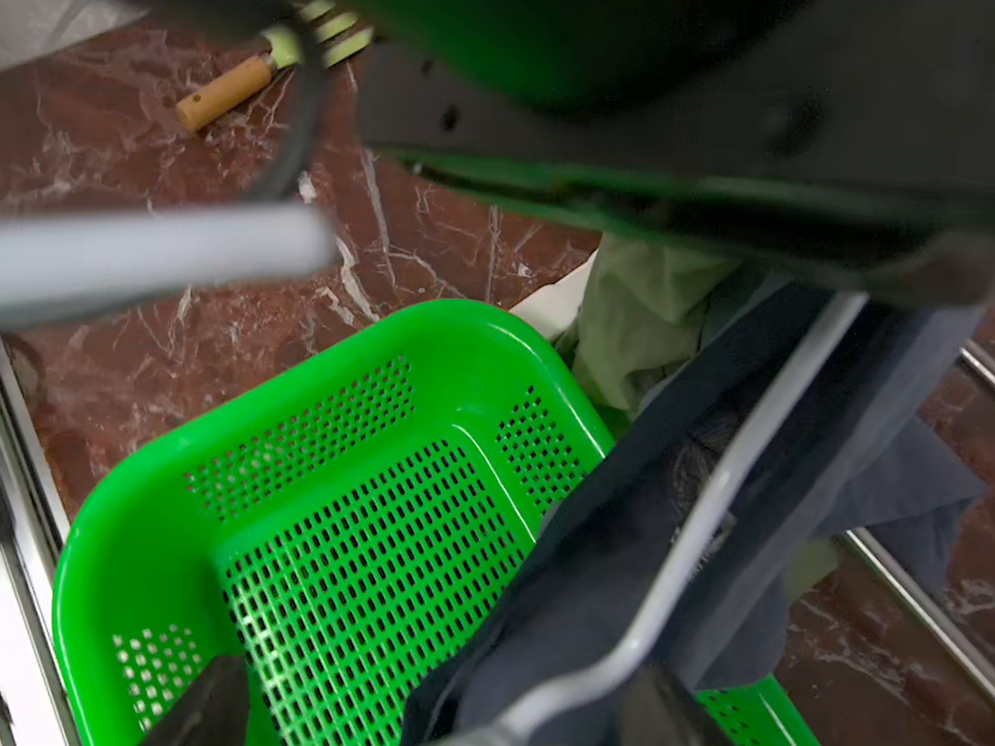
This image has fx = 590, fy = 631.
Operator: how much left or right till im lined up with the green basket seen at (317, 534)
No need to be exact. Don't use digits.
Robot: Left by seven centimetres
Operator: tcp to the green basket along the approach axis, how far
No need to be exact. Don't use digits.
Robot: Twenty-one centimetres
